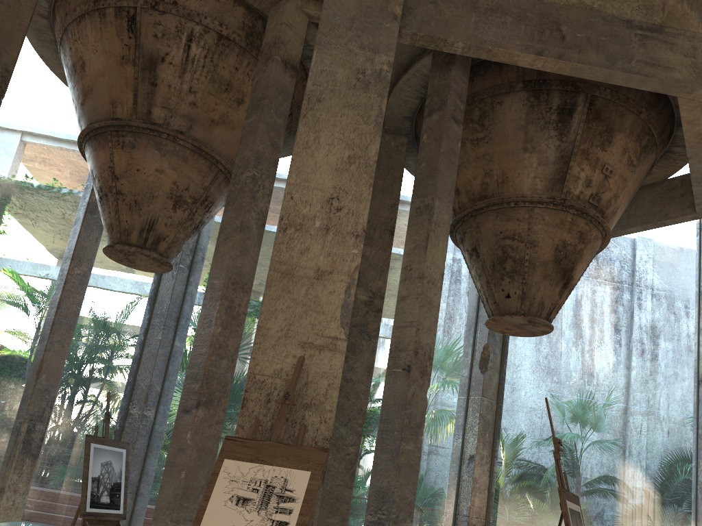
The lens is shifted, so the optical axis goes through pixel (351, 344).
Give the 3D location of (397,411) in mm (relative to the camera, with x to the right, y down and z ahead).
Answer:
(431, 615, 5535)

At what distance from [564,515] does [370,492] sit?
94.0 inches

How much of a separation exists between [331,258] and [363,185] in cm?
62

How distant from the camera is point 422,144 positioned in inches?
250

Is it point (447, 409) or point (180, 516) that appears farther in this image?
point (447, 409)

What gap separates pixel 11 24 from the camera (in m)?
6.18

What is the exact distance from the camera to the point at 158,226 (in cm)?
699

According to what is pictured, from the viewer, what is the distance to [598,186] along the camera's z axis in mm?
6923

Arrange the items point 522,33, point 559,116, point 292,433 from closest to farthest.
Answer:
1. point 292,433
2. point 522,33
3. point 559,116

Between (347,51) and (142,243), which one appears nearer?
(347,51)

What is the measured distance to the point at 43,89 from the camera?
21.9 meters

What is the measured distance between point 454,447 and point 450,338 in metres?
9.85

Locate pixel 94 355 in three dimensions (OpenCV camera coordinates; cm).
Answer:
(-1550, 65, 3646)

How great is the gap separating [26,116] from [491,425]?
2014 centimetres

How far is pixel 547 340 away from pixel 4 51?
48.9 m

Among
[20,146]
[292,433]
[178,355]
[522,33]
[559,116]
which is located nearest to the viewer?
[292,433]

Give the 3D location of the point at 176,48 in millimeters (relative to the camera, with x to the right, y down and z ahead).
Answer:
(-1893, -3216, 6537)

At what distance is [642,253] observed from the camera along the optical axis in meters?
52.0

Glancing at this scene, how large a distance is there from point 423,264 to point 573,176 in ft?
7.66

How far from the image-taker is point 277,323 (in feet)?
13.5

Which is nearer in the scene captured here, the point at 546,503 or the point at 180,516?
the point at 180,516

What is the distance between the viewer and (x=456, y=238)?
7953mm

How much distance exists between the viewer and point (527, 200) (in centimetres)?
689
